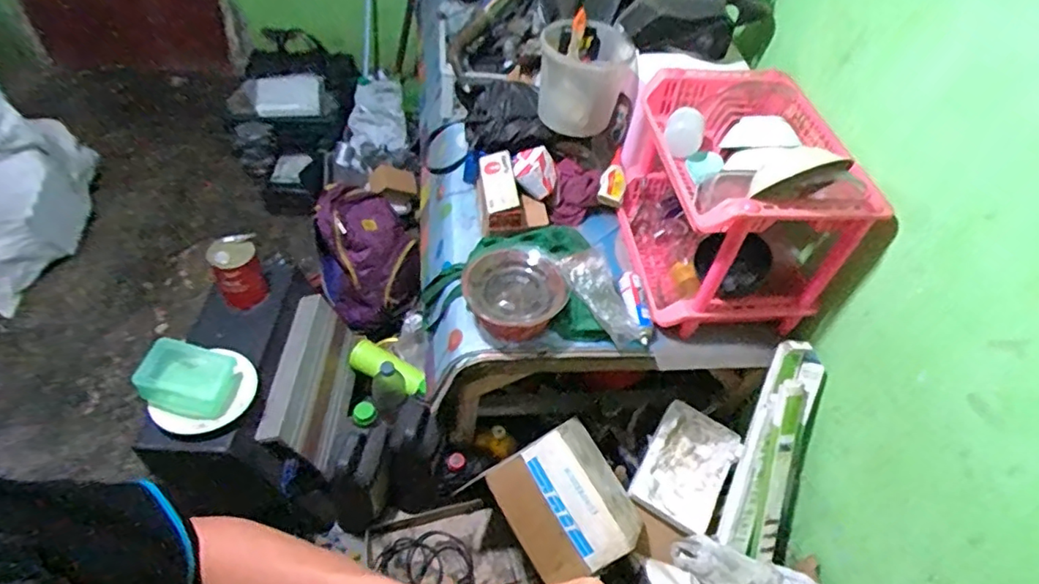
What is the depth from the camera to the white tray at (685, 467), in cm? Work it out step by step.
Edges: (709, 417), (662, 521)
Physical size across the view ~ 26.2 cm
Apparent size = sqrt((709 - 662)**2 + (521 - 417)**2) = 114 px
Focal length ~ 580 px
Distance = focal length * physical size / apparent size = 580 * 26.2 / 114 = 133.3 cm
